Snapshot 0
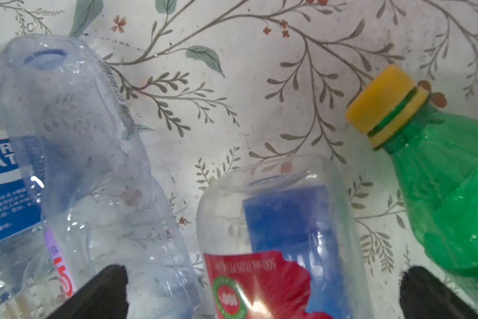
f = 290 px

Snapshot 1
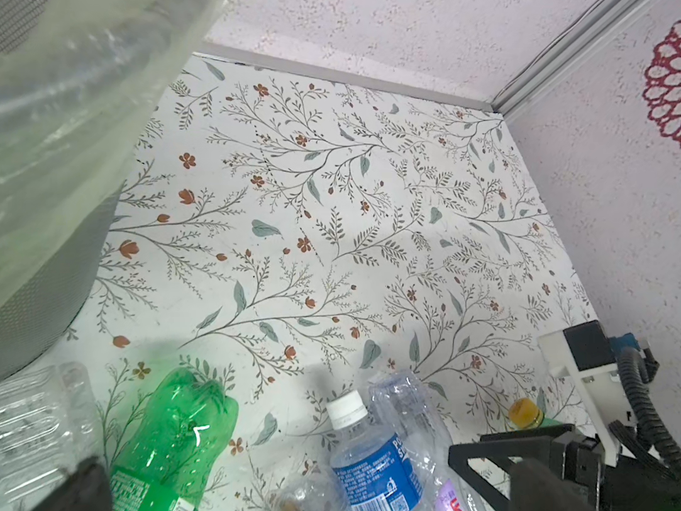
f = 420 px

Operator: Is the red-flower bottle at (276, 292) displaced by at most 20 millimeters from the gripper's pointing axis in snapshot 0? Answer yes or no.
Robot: Yes.
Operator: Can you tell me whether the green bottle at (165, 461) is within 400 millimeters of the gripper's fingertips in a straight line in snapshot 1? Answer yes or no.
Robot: Yes.
